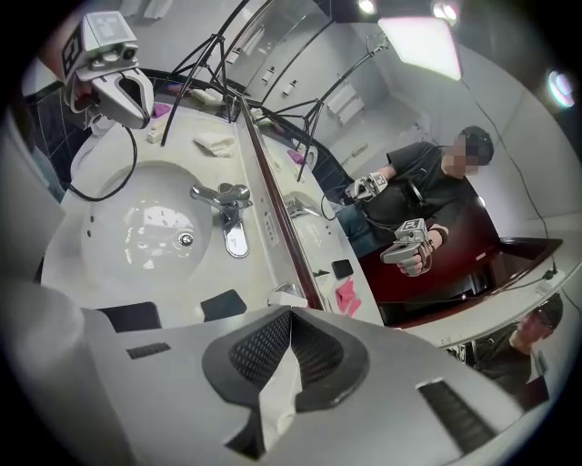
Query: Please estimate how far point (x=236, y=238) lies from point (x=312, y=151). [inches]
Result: 63.2 inches
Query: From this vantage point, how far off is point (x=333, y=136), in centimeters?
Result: 160.1 centimeters
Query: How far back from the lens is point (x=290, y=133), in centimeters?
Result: 140.6 centimeters
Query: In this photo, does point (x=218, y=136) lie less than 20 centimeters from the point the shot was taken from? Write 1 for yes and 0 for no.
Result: 0
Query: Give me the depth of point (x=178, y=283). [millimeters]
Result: 232 millimeters
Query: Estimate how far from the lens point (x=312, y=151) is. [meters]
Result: 1.521 meters
